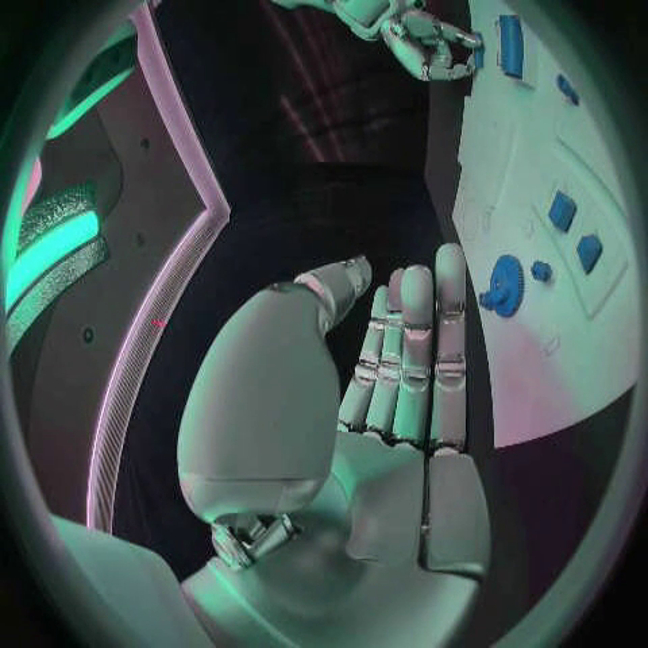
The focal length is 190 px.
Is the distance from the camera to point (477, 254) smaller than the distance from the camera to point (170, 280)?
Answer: yes
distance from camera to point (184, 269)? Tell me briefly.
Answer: About 115.4 cm from the camera.
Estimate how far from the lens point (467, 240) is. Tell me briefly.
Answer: About 27.6 cm.
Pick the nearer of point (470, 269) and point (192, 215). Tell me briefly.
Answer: point (470, 269)
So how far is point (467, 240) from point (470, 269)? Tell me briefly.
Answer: Around 4.6 cm, point to point.
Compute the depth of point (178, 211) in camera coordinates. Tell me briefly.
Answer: 115.7 cm.
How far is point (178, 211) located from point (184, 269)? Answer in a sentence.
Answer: It comes to 46.4 cm.
